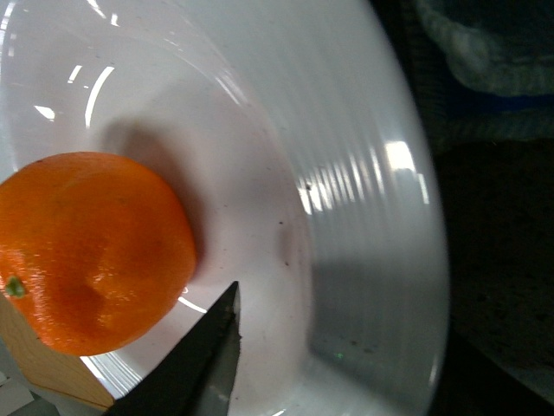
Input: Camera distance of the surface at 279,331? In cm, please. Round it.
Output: approx. 13 cm
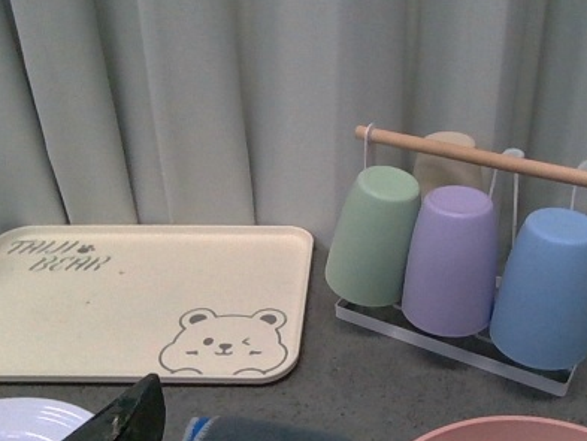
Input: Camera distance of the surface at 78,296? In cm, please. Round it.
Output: approx. 64 cm
